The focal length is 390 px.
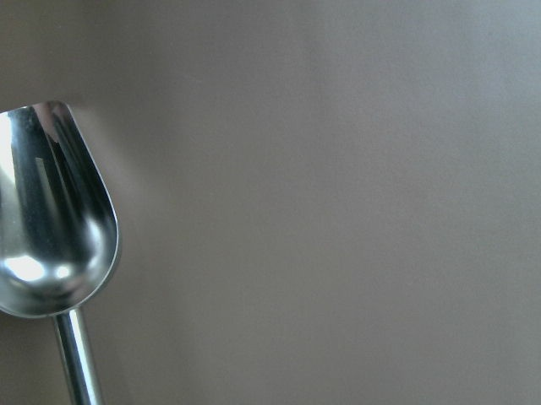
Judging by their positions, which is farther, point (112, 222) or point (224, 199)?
point (224, 199)

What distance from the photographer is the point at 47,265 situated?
257 millimetres

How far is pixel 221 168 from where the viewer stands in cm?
28.9

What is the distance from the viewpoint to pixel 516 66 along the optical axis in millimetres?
299

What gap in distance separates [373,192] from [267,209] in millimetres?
82

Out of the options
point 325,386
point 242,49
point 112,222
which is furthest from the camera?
point 325,386

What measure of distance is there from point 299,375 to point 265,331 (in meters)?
0.045

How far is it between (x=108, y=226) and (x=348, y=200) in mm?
172

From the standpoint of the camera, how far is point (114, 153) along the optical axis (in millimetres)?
284

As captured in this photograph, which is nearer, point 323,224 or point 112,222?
point 112,222

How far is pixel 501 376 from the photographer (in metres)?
0.316

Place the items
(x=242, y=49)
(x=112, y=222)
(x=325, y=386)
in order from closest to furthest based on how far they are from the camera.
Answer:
(x=112, y=222)
(x=242, y=49)
(x=325, y=386)

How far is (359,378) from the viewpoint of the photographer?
1.009 feet

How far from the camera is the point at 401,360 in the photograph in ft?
1.014

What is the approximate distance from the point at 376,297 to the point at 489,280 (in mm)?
92

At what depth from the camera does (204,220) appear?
291 mm

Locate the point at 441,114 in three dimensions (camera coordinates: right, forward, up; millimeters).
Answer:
(130, 298, 66)

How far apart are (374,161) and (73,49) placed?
9.16 inches

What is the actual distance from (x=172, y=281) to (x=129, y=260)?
1.37 inches

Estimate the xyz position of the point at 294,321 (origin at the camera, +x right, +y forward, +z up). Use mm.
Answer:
(18, 301, -93)

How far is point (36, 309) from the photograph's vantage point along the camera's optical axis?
24.4 cm

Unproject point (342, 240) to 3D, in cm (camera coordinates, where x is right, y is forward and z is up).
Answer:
(5.5, 29.9, -3.0)
